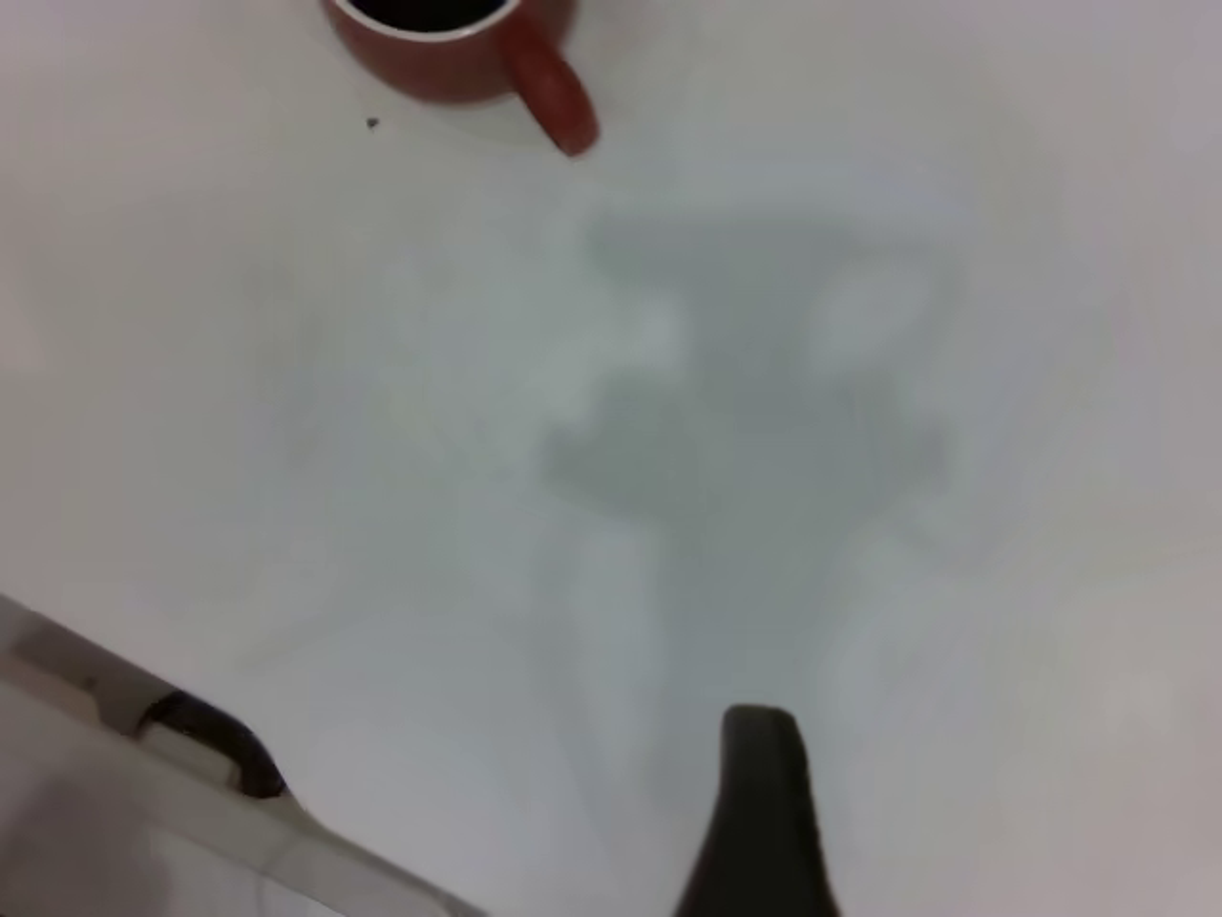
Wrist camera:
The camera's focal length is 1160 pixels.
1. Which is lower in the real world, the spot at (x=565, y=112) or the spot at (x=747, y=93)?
The spot at (x=747, y=93).
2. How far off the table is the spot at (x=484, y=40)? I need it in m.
About 0.080 m.
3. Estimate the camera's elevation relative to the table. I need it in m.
About 0.484 m.
